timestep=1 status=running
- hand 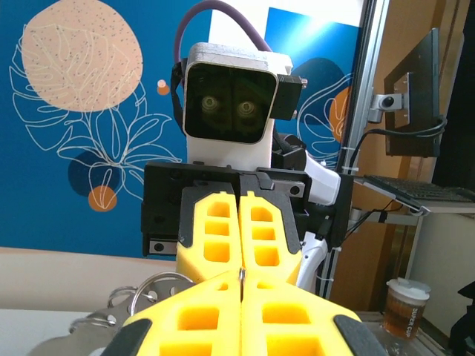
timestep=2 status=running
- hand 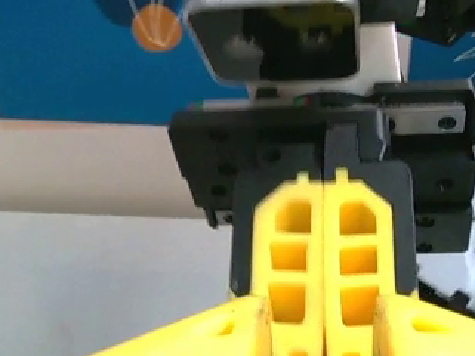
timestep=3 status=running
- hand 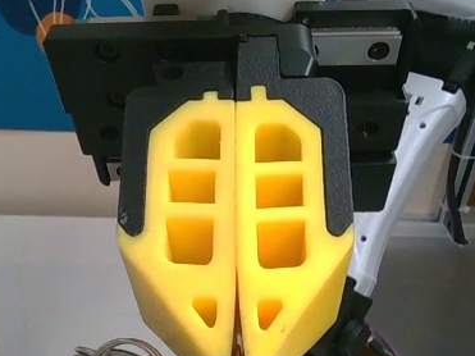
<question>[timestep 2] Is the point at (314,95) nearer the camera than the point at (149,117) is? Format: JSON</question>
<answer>{"estimate": true}</answer>
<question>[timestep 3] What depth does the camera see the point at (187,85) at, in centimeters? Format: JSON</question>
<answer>{"estimate_cm": 12.3}</answer>
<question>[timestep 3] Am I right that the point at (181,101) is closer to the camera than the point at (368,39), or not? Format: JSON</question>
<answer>{"estimate": true}</answer>
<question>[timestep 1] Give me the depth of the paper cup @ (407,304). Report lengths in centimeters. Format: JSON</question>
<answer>{"estimate_cm": 71.6}</answer>
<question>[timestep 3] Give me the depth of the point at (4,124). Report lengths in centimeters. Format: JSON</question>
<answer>{"estimate_cm": 70.5}</answer>
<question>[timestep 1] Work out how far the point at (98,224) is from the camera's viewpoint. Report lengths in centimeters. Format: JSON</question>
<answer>{"estimate_cm": 66.0}</answer>
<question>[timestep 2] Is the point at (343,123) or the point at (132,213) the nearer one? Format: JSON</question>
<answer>{"estimate": "point at (343,123)"}</answer>
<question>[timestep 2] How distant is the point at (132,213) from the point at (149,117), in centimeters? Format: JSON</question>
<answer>{"estimate_cm": 15.6}</answer>
